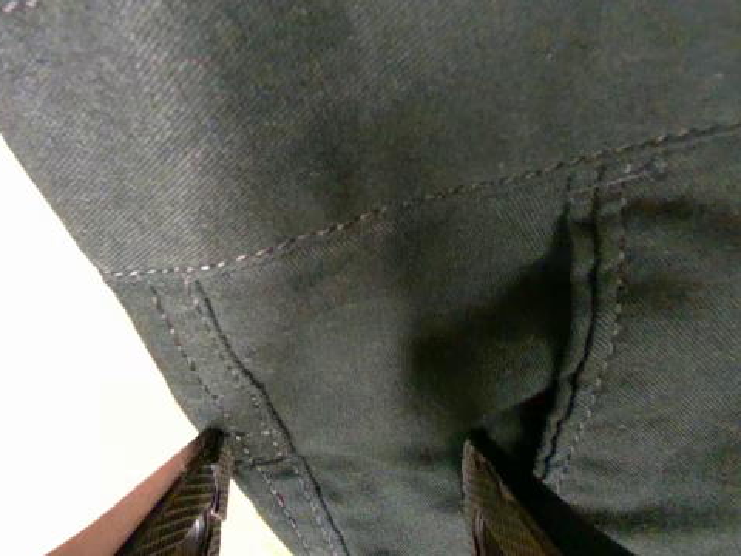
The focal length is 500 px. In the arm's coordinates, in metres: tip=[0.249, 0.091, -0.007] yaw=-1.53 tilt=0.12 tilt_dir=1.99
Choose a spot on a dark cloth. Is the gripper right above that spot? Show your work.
Dark cloth: pixel (451, 218)
Spot straight below the gripper: (347, 436)
Error right in the picture ≈ 0.016 m
Error up in the picture ≈ 0.046 m
Picture right, in the arm's axes = (cos(yaw), sin(yaw)) = (cos(-1.53), sin(-1.53)) = (0.041, -0.999)
Picture up, in the arm's axes = (-sin(yaw), cos(yaw)) = (0.999, 0.041)
Move = error right · picture right + error up · picture up = 0.016 · (0.041, -0.999) + 0.046 · (0.999, 0.041) = (0.047, -0.014) m
New position = tip + move = (0.249, 0.091) + (0.047, -0.014) = (0.296, 0.077) m
Distance to move = √(0.047² + (-0.014)²) = 0.049 m
Lined up (within 0.02 m)? 0.049 ≥ 0.02, so no
